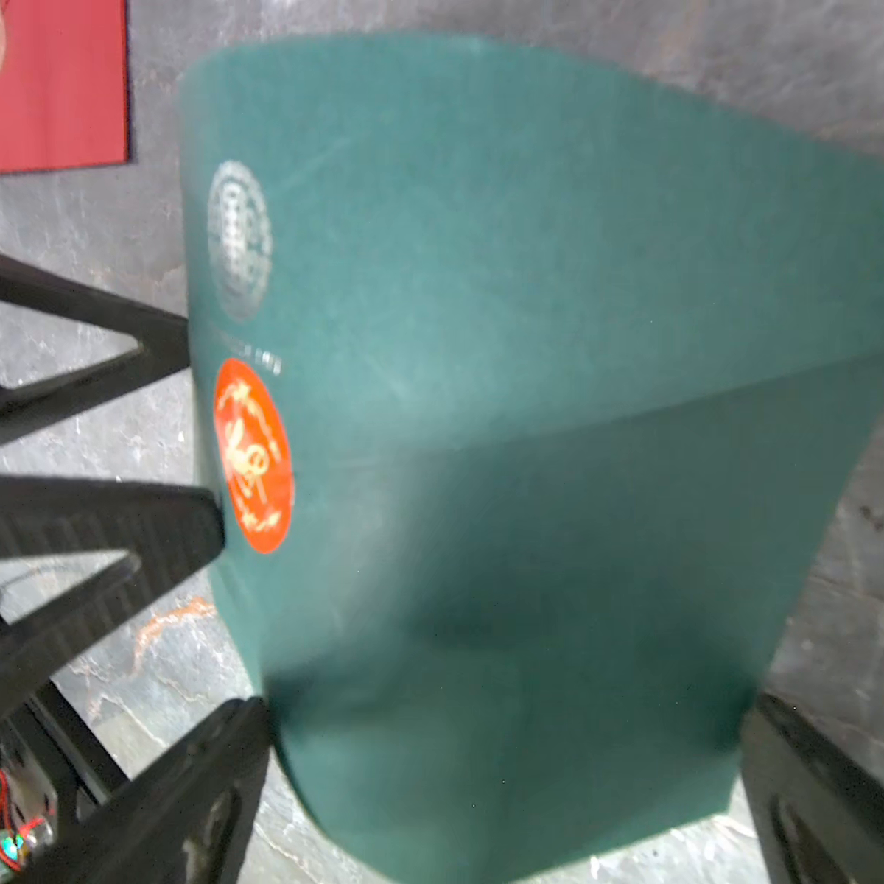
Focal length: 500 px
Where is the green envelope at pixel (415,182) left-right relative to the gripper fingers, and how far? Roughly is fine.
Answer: left: 0.01 meters
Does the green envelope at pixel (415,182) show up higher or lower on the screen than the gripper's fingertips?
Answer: higher
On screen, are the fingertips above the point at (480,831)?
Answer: yes
